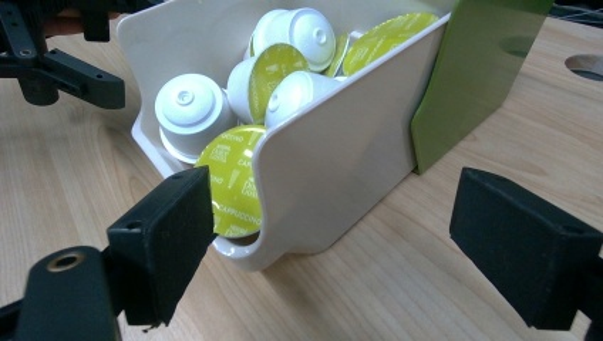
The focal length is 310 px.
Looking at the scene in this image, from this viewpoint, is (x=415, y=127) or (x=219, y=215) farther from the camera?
(x=415, y=127)

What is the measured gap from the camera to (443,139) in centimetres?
20.5

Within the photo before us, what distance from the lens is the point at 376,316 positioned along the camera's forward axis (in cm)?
16.2

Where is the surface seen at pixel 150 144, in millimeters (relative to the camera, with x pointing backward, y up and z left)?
(-185, 16, 91)

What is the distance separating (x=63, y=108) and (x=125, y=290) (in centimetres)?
34.7

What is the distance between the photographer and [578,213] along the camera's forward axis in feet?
0.627

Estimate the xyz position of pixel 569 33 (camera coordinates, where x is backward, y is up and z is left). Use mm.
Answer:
(-335, 149, -293)

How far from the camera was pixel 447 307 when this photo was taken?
0.530 feet

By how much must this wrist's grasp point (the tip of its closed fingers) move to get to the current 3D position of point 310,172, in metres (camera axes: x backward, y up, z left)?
(-0.012, 0.006, 0.005)

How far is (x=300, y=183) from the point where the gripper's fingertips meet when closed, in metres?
0.015

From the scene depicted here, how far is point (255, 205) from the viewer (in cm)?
13.1

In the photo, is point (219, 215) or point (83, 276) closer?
point (83, 276)

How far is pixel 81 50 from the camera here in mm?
415

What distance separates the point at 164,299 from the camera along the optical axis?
0.216 feet

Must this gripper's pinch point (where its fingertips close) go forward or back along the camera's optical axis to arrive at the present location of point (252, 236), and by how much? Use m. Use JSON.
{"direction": "forward", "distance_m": 0.021}

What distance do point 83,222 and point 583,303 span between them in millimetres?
265

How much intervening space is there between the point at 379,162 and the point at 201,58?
0.134 m

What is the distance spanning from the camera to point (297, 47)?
179 millimetres

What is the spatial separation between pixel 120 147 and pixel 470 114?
0.932 feet

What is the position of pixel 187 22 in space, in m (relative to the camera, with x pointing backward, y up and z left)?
(-0.187, 0.090, 0.069)

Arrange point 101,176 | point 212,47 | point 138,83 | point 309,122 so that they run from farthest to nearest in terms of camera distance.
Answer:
point 101,176 > point 212,47 > point 138,83 > point 309,122

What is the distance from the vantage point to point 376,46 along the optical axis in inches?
6.69

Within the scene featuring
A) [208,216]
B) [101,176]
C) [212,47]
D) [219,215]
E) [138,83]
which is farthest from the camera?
[101,176]

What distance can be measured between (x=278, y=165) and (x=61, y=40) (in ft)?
1.672

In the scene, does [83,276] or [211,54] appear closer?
[83,276]

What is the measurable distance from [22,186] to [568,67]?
20.18 inches

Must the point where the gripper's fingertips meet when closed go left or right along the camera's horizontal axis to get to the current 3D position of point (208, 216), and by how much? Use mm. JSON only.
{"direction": "left", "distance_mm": 35}
